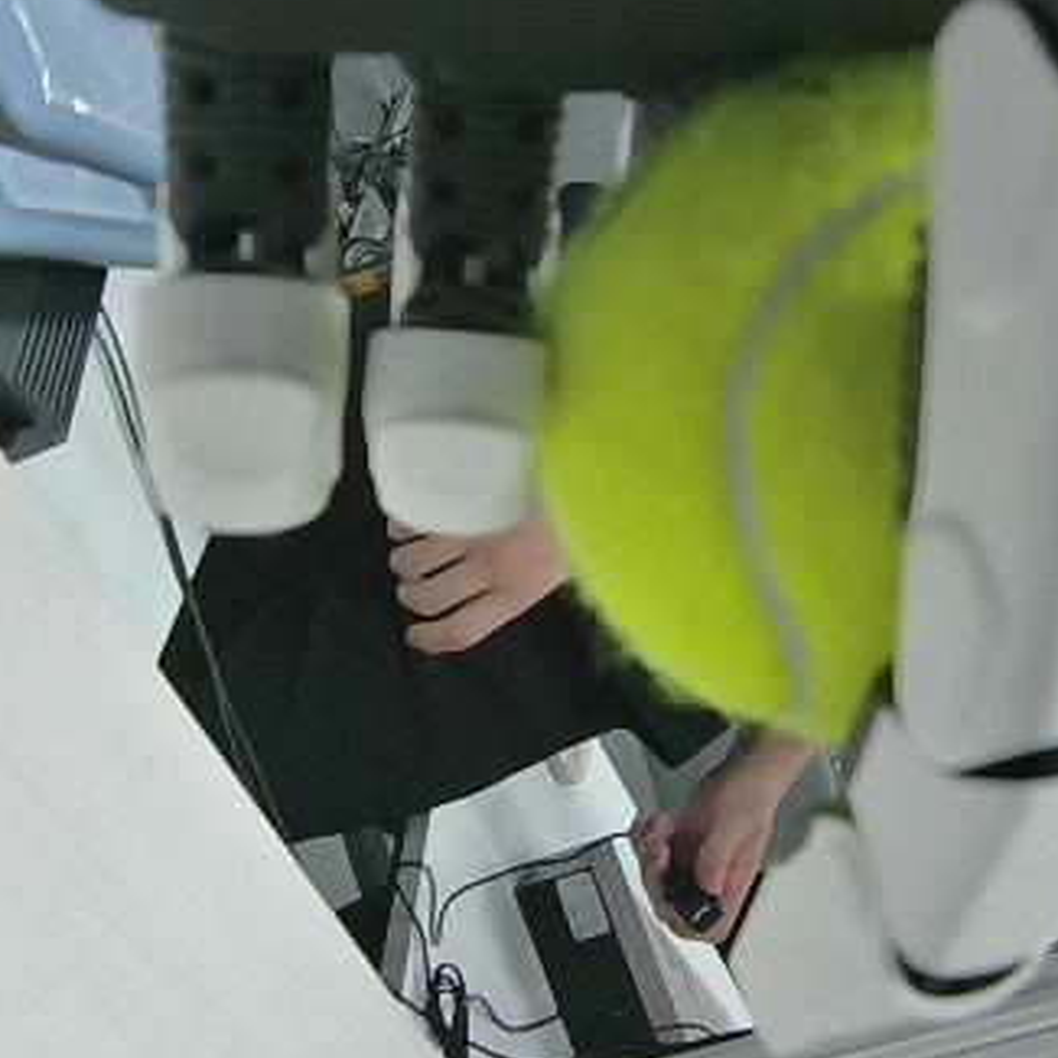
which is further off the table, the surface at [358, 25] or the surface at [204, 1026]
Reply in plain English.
The surface at [358, 25] is higher.
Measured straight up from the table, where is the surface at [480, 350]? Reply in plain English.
Its height is 31.6 centimeters.
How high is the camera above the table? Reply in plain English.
The camera is at 35.1 centimeters.
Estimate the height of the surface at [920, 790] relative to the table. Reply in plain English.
Its height is 34.2 centimeters.
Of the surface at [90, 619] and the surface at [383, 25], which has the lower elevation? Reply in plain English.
The surface at [90, 619] is lower.
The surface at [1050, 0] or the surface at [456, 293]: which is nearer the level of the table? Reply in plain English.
It's the surface at [456, 293].
